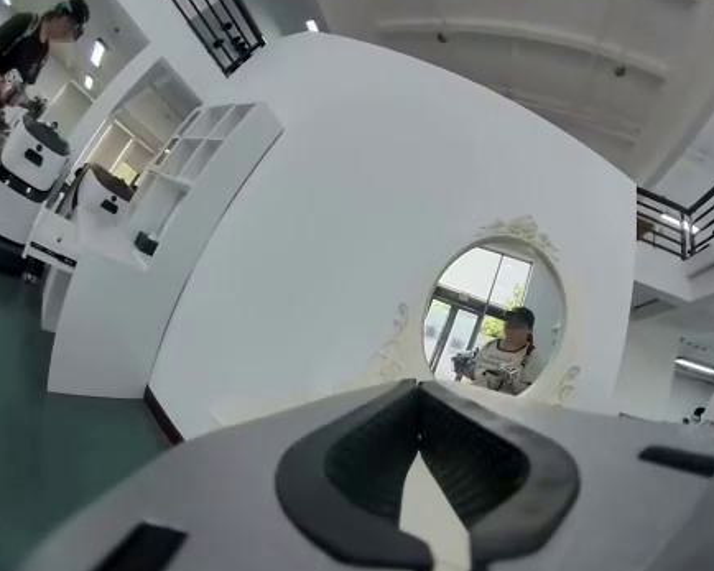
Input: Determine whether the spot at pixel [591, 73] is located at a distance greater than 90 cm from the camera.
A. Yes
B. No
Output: A.
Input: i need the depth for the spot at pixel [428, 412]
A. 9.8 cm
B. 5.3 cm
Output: A.
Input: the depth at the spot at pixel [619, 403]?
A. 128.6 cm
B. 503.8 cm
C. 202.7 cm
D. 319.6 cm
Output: C.
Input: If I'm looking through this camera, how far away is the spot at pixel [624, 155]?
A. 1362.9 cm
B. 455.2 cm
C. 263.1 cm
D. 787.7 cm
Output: C.
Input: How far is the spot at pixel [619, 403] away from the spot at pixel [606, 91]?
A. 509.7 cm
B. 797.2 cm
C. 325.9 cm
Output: A.
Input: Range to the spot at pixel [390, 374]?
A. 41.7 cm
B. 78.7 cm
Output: B.
